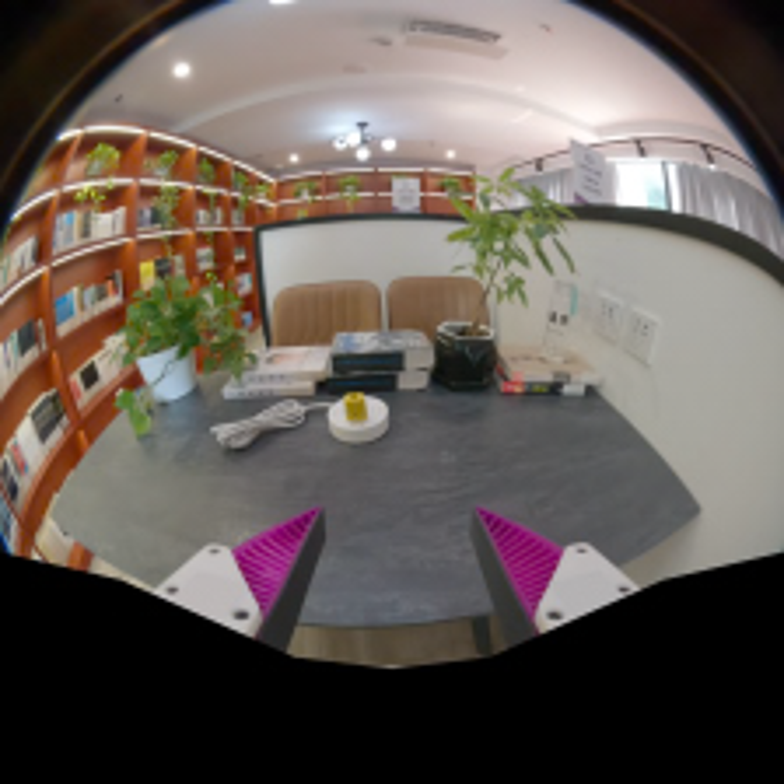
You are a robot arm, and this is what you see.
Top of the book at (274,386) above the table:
0.034 meters
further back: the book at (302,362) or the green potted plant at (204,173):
the green potted plant
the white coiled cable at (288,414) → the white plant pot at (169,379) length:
0.360 meters
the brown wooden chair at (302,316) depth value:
1.082 meters
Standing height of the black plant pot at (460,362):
0.111 meters
